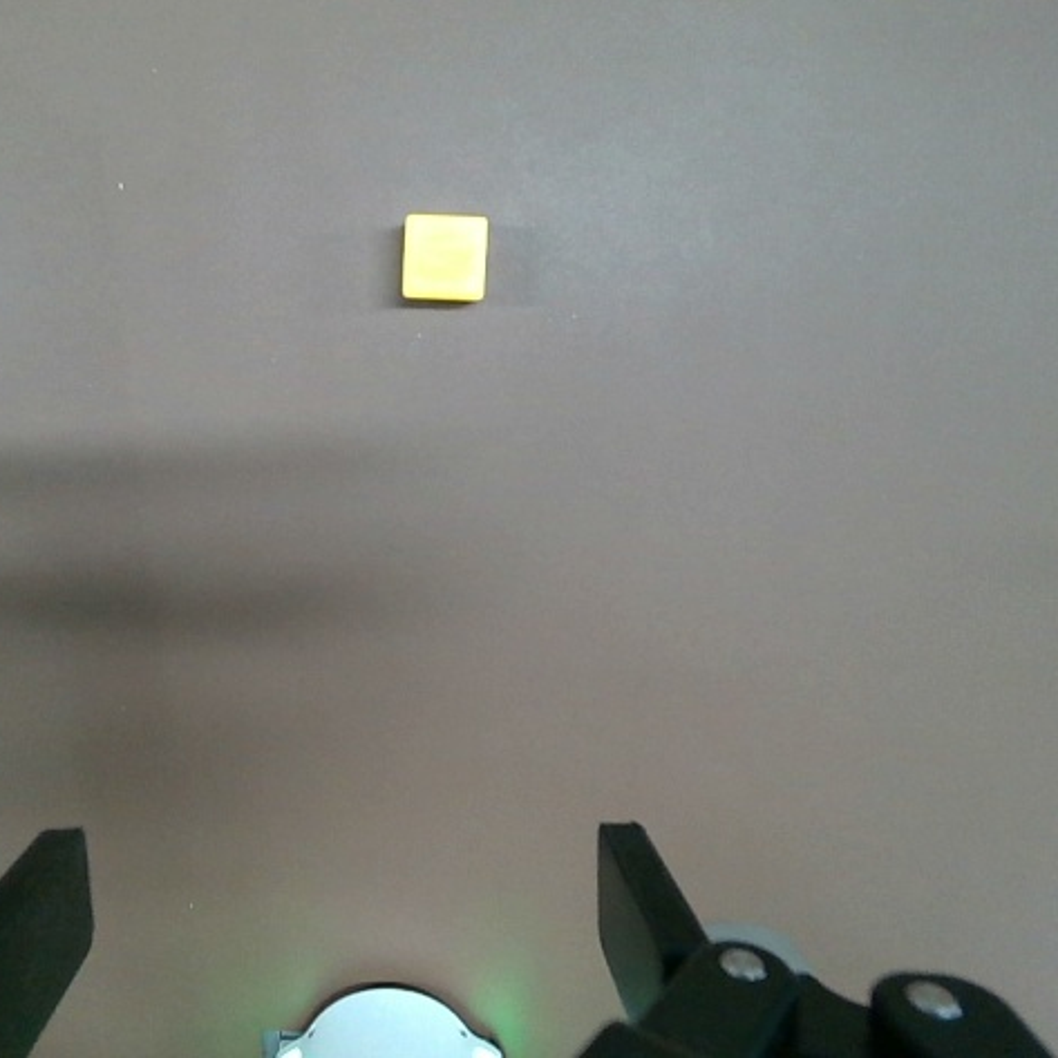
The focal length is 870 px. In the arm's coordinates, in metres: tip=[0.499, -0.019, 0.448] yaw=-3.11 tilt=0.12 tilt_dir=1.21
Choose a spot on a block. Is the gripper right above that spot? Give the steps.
Block: at (446, 256)
Spot straight below the gripper: (409, 463)
Gap right in the image ≈ 0.026 m
Gap up in the image ≈ 0.136 m
Image right, in the arm's axes = (cos(yaw), sin(yaw)) = (cos(-3.11), sin(-3.11)) = (-1.000, -0.032)
Image up, in the arm's axes = (-sin(yaw), cos(yaw)) = (0.032, -1.000)
Move = gap right × image right + gap up × image up = 0.026 × (-1.000, -0.032) + 0.136 × (0.032, -1.000) = (-0.022, -0.137) m
New position = tip + move = (0.499, -0.019) + (-0.022, -0.137) = (0.477, -0.156) m
Length of the move = √((-0.022)² + (-0.137)²) = 0.139 m
Lined up (within 0.02 m)? 0.139 ≥ 0.02, so no
